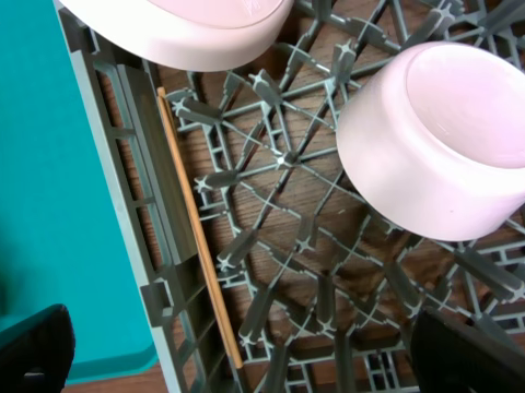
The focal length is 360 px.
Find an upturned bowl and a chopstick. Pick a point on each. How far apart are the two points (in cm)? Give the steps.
Upturned bowl: pixel (452, 142), depth: about 16.8 cm
Chopstick: pixel (198, 230), depth: about 29.8 cm
Gap across the image: about 14.7 cm
Depth gap = 29.8 - 16.8 = 13.0 cm
Total distance = sqrt(gap across the image^2 + depth gap^2) = sqrt(14.7^2 + 13.0^2) = 19.6 cm
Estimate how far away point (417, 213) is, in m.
0.186
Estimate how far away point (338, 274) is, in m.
0.302
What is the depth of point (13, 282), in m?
0.383
